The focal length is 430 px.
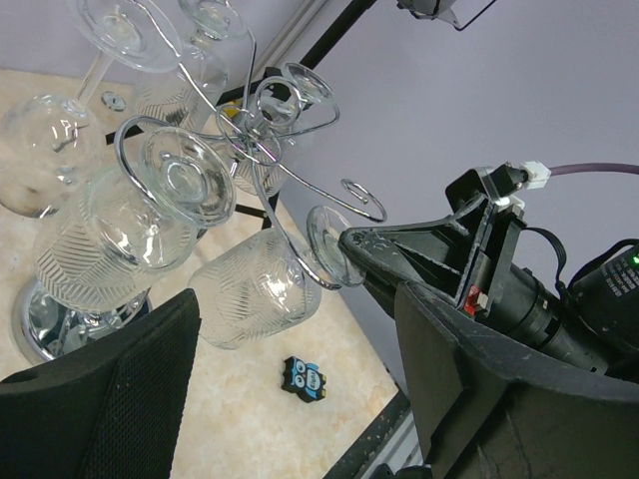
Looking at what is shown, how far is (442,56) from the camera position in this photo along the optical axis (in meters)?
0.717

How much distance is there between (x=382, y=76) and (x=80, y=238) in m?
0.679

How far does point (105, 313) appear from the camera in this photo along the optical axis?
1.545 feet

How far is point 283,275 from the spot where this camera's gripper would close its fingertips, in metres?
0.111

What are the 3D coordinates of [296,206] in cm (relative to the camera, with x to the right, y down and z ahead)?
(-5.0, -7.0, 90.6)

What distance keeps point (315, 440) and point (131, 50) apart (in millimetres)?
545

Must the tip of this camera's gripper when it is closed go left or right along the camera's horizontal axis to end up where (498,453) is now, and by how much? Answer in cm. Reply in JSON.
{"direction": "right", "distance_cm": 3.6}

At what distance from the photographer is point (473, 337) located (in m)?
0.097

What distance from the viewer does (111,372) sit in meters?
0.078

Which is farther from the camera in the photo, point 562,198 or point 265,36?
point 265,36

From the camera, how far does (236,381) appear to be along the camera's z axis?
1.871 ft

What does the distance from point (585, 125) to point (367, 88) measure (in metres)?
0.356

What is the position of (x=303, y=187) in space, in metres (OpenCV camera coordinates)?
(-0.035, -0.109, 0.897)

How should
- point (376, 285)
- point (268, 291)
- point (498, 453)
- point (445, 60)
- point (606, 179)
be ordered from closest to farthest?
point (498, 453), point (268, 291), point (376, 285), point (606, 179), point (445, 60)

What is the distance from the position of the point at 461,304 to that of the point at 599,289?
0.096 meters

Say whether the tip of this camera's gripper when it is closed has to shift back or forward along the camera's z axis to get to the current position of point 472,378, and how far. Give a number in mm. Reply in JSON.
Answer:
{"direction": "back", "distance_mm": 65}

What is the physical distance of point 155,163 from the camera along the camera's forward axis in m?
0.199

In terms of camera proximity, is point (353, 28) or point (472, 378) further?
point (353, 28)

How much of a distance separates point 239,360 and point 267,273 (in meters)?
0.370

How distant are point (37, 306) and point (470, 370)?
47.4 cm

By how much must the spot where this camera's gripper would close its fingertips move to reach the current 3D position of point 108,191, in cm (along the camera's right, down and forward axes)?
(-9.8, -4.3, 5.8)

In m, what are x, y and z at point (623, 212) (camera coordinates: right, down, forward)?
(0.427, -0.039, 0.618)

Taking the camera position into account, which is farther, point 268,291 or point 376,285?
point 376,285

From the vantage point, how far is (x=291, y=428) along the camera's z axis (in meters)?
0.589

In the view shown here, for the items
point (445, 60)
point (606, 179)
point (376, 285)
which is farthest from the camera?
point (445, 60)

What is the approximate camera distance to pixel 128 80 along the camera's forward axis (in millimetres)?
740

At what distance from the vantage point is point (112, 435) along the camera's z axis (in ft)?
0.255
